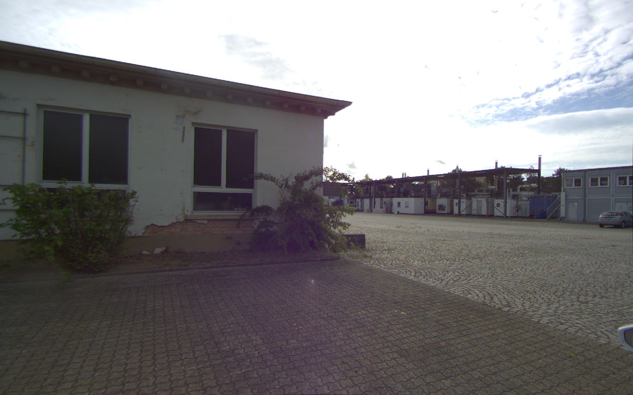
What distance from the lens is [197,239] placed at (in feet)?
26.5

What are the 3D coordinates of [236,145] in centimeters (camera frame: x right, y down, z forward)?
(-371, -235, 1470)

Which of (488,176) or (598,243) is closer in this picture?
(598,243)

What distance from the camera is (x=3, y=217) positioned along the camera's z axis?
6434 mm

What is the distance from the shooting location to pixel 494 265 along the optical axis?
7625 millimetres

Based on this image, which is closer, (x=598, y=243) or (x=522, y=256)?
(x=522, y=256)

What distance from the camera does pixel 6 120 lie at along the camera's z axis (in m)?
6.44

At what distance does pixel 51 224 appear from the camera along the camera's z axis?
6.70 m

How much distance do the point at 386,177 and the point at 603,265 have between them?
69.1m

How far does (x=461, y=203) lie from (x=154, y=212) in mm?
54990

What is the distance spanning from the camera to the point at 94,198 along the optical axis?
240 inches

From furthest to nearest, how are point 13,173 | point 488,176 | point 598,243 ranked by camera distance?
point 488,176 > point 598,243 > point 13,173

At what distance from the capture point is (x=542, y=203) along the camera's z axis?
142 ft

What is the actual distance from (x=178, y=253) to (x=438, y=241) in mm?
9277

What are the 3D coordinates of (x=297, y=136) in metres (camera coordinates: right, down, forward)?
(-0.61, -1.75, 9.26)

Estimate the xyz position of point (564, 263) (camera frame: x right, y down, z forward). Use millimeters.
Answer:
(6060, 1516, 7994)

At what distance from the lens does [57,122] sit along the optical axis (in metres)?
11.8

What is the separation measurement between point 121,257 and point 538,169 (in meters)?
57.6

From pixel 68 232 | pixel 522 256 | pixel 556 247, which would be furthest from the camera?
pixel 556 247

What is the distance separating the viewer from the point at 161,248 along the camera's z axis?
25.0ft

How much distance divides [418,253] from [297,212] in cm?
370

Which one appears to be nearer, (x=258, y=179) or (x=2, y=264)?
(x=2, y=264)

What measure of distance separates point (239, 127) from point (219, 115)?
59cm
